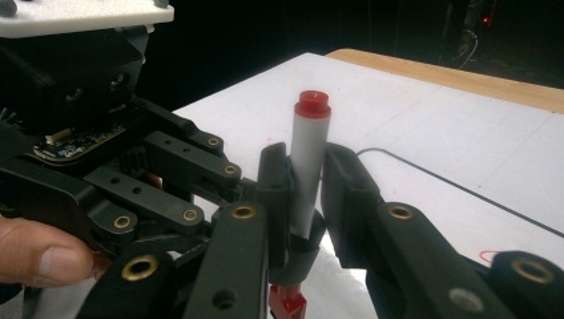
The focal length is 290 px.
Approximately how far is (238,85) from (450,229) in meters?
0.39

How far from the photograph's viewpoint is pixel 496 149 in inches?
10.75

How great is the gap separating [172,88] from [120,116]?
3.233 feet

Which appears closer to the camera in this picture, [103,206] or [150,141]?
[103,206]

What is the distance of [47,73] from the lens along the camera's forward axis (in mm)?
94

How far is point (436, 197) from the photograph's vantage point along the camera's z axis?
0.776 feet

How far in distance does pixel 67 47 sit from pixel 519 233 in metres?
0.28

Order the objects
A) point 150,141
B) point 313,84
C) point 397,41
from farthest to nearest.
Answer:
point 397,41 > point 313,84 > point 150,141

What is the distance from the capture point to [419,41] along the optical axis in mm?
1411

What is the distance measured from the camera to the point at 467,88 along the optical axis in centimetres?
40.2

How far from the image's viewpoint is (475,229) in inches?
8.16

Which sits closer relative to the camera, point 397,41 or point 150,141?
point 150,141

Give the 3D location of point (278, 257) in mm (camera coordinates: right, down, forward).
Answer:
(-1, 25, 74)

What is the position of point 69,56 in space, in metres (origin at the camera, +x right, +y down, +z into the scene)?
(-0.075, -0.036, 0.101)

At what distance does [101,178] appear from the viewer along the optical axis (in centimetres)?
11.0

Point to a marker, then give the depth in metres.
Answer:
[306,165], 0.088 metres

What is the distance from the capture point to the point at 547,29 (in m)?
1.33

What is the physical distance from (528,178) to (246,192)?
248 millimetres
